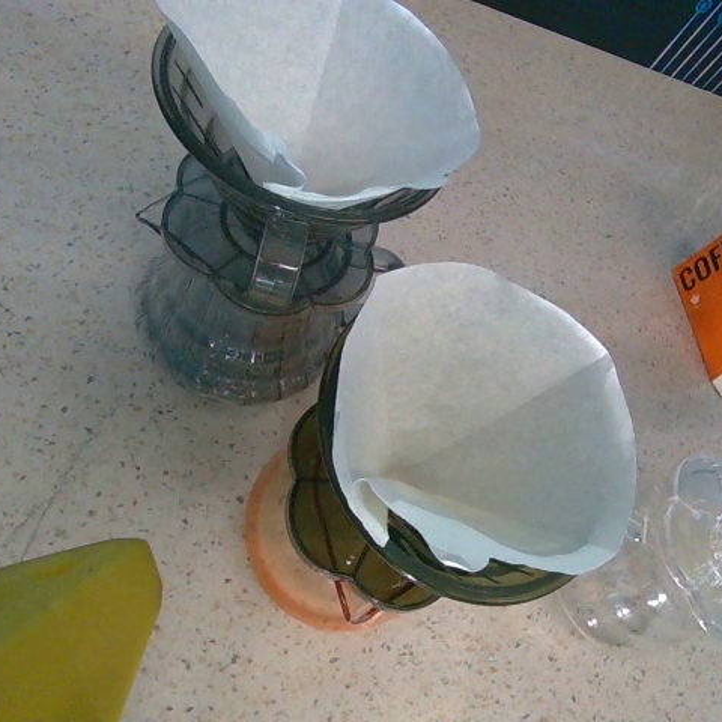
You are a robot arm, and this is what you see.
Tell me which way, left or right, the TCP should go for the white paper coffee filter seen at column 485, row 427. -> Right
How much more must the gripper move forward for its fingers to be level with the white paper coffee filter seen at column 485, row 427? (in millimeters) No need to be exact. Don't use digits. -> One hundred twenty millimetres
